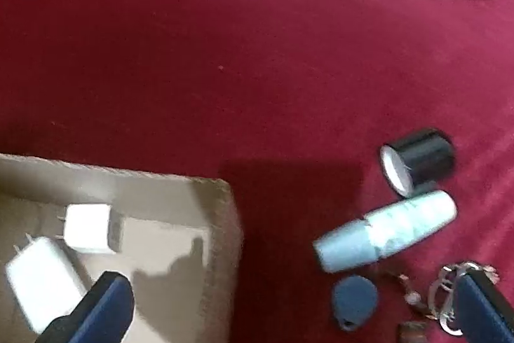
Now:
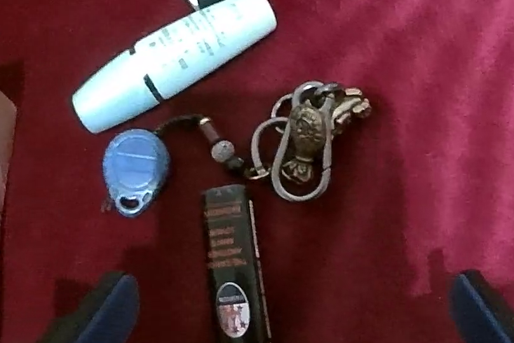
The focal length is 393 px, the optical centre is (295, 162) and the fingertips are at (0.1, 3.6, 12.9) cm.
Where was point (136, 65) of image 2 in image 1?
[371, 235]
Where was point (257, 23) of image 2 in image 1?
[445, 216]
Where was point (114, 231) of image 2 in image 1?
[333, 339]
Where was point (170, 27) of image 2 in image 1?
[391, 209]
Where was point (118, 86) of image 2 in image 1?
[352, 245]
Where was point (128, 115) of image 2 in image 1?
[354, 265]
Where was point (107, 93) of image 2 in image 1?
[343, 248]
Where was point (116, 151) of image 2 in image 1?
[343, 288]
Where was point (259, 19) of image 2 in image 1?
[446, 213]
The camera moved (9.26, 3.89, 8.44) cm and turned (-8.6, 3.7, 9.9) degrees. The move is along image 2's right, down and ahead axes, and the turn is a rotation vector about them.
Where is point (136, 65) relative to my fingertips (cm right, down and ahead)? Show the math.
Same point in image 1: (371, 235)
Lens distortion: too large to triangulate
Estimated depth ~ 13.7 cm
Right of the camera ~ -6.0 cm
Down from the camera ~ -3.7 cm
Offset = (right, down, depth) - fingertips = (-6.0, -3.7, 13.7) - (0.1, 3.6, 12.9) = (-6.1, -7.3, 0.8) cm
Is that point where the fingertips would close? no
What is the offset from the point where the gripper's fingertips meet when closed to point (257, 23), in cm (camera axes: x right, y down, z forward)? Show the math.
Same point in image 1: (445, 216)
Lens distortion: too large to triangulate
Estimated depth ~ 14.8 cm
Right of the camera ~ -1.5 cm
Down from the camera ~ -5.5 cm
Offset = (right, down, depth) - fingertips = (-1.5, -5.5, 14.8) - (0.1, 3.6, 12.9) = (-1.6, -9.1, 1.9) cm
Is that point where the fingertips would close? no
